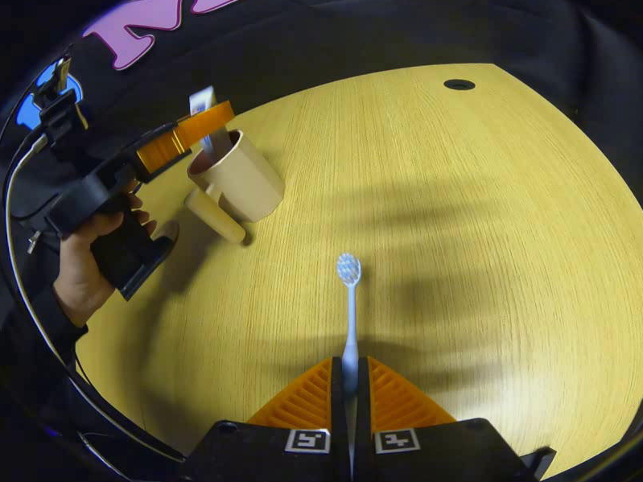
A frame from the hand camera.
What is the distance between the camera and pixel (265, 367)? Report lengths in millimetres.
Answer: The z-distance from the camera to pixel (265, 367) is 214 mm.
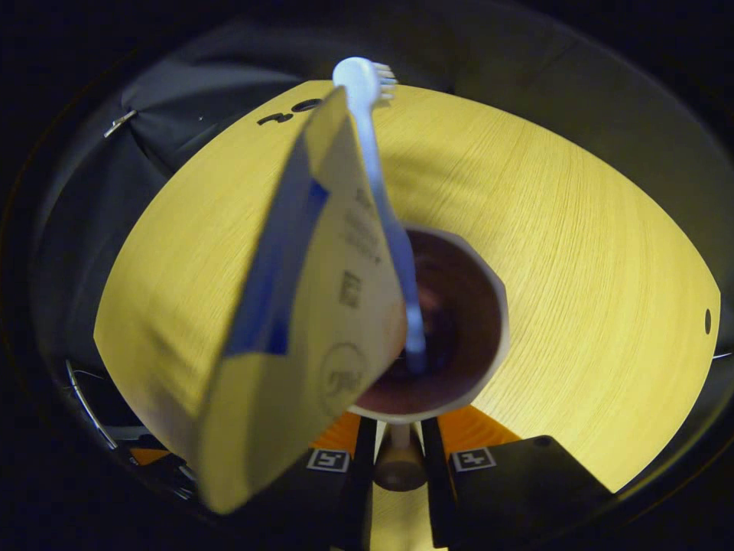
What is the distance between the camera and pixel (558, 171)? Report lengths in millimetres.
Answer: The z-distance from the camera to pixel (558, 171) is 199 mm.
